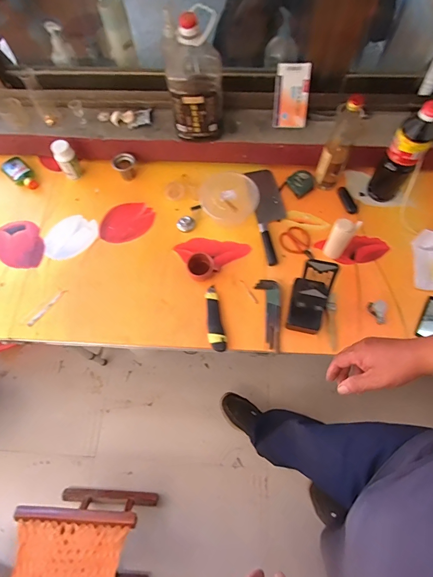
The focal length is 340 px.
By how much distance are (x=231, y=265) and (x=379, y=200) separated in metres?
0.430

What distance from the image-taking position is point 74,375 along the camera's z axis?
4.142 ft

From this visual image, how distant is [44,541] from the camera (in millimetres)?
833

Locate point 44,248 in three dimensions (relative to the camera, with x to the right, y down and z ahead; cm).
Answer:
(-44.1, -10.2, 86.4)

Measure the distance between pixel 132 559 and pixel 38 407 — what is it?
59.3 centimetres

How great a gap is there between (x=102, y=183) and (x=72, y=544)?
933 mm

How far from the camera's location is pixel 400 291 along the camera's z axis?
79.6cm

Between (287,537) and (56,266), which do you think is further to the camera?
(287,537)

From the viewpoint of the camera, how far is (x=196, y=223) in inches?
35.49

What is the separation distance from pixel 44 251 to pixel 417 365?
0.841 meters

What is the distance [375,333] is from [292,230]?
0.328 meters

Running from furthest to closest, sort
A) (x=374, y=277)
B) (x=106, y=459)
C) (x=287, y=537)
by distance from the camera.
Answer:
(x=106, y=459) > (x=287, y=537) > (x=374, y=277)

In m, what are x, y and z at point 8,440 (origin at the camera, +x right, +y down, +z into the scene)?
(-0.739, 0.539, 1.198)

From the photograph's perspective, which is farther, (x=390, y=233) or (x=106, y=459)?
(x=106, y=459)

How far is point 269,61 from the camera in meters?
0.914

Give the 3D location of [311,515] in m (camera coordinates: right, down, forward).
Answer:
(0.293, 0.702, 1.041)

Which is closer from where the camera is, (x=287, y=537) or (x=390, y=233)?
(x=390, y=233)

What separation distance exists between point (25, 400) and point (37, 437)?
0.479 feet

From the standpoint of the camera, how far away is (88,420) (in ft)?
3.943

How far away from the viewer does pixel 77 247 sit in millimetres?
871

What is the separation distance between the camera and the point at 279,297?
0.799 meters

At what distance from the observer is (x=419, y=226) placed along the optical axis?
84.7cm

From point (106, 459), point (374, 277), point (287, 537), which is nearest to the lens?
point (374, 277)
